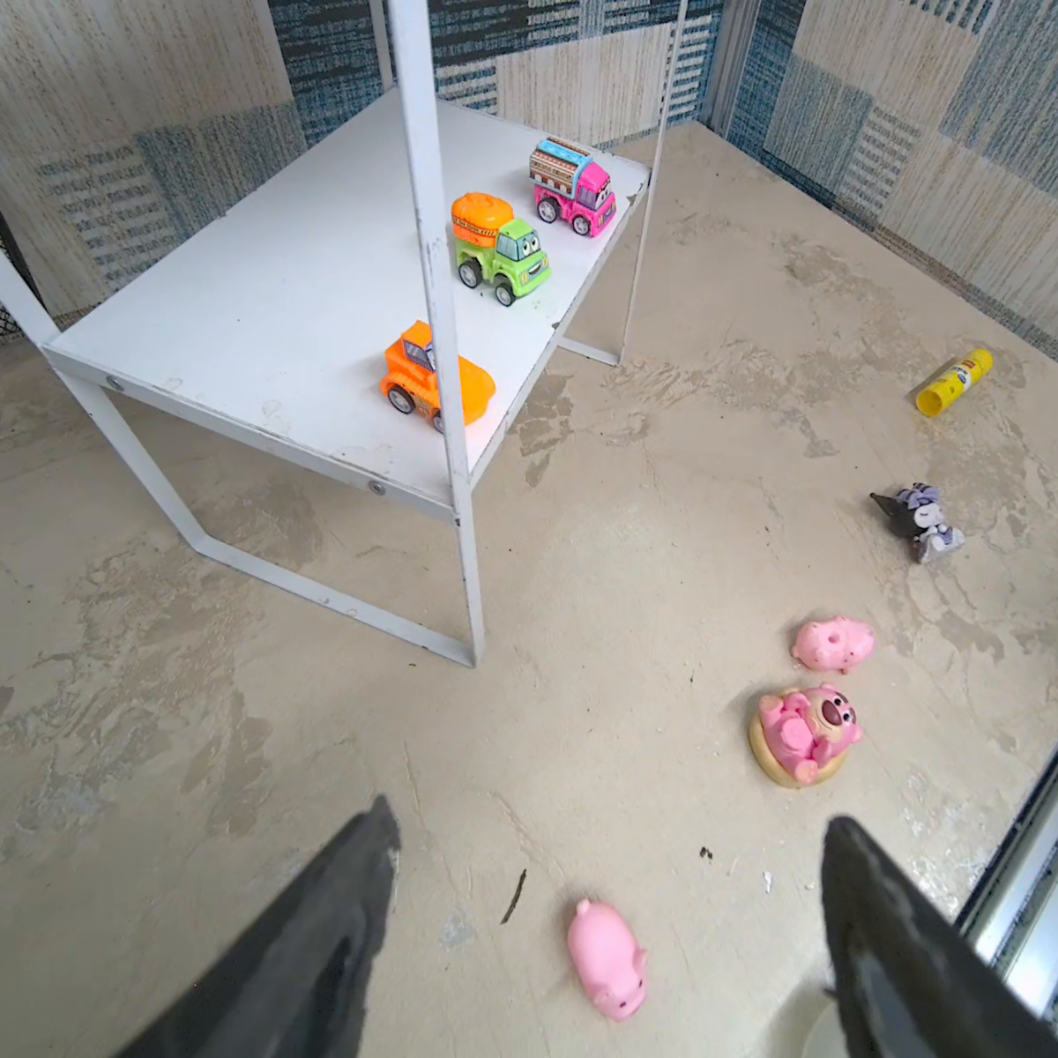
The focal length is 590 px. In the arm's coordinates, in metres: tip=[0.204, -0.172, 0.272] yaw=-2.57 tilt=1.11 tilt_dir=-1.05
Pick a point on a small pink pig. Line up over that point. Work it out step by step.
Small pink pig: pixel (609, 960)
Spot straight below the gripper: (552, 947)
Offset right in the picture ≈ 0.026 m
Offset up in the picture ≈ -0.006 m
Picture right, in the arm's axes = (cos(yaw), sin(yaw)) = (cos(-2.57), sin(-2.57)) = (-0.841, -0.541)
Picture up, in the arm's axes = (-sin(yaw), cos(yaw)) = (0.541, -0.841)
Move = offset right × picture right + offset up × picture up = 0.026 × (-0.841, -0.541) + (-0.006) × (0.541, -0.841) = (-0.025, -0.009) m
Goal = tip + move = (0.204, -0.172) + (-0.025, -0.009) = (0.179, -0.181) m
Length of the move = √((-0.025)² + (-0.009)²) = 0.027 m
Already lined up (within 0.02 m)? 0.027 ≥ 0.02, so no
